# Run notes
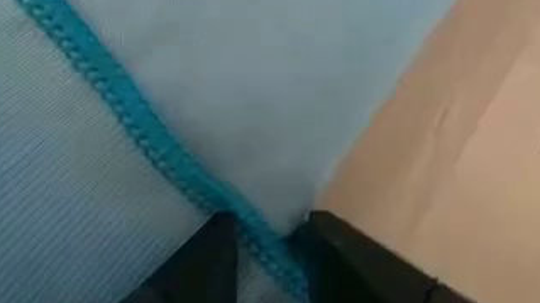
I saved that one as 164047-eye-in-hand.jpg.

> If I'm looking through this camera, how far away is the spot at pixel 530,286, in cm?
13.6
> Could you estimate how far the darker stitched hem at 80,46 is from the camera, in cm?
9.9
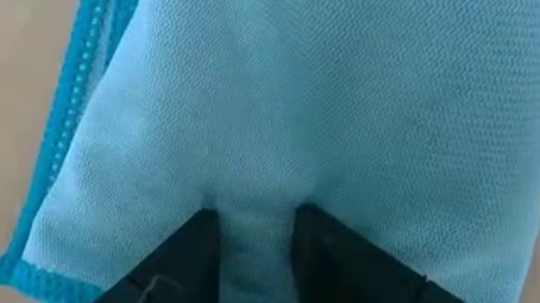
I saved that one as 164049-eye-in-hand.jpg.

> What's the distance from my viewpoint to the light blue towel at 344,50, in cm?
10.2
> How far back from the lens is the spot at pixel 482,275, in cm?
10.6
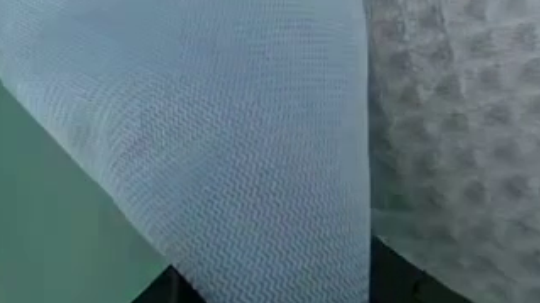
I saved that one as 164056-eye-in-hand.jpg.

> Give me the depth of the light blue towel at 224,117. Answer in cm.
8.1
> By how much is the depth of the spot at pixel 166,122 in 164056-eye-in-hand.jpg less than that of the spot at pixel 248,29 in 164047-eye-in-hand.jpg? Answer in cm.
2.4
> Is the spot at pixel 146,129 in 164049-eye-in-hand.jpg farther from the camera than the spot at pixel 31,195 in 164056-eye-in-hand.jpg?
no
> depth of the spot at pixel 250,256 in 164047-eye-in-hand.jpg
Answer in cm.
10.8
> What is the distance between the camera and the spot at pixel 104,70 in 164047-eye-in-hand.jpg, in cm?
10.0
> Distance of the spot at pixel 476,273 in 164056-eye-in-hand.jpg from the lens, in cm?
10.6
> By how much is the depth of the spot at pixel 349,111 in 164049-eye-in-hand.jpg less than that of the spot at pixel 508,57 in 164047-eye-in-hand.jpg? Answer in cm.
2.5
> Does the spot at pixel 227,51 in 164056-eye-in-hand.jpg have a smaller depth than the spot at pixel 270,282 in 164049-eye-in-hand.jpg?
yes
